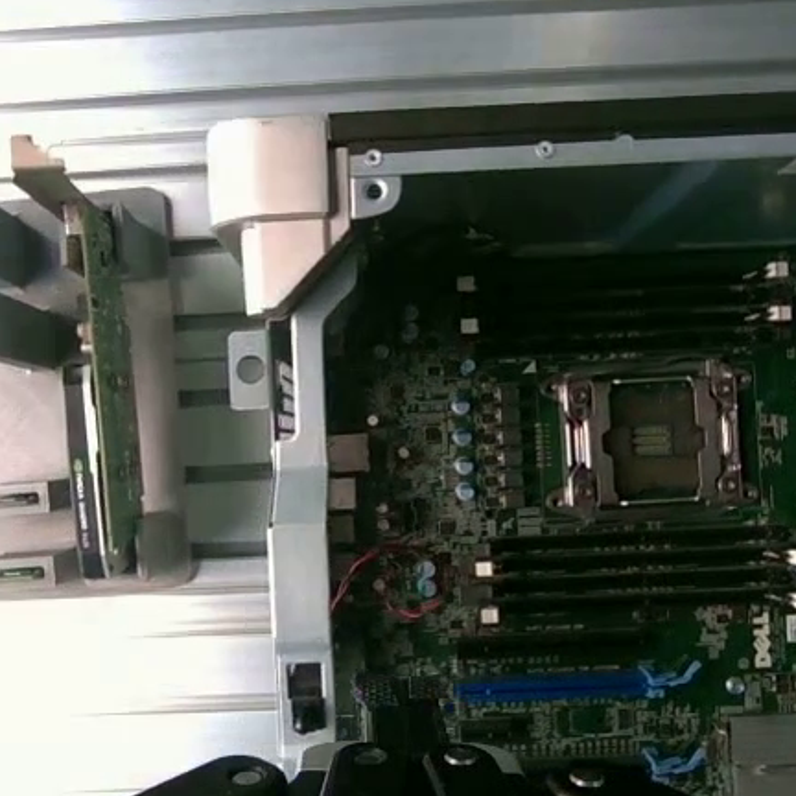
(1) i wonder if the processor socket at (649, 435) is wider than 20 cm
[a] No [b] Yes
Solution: a
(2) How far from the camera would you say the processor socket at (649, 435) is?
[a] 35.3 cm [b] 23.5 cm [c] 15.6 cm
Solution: a
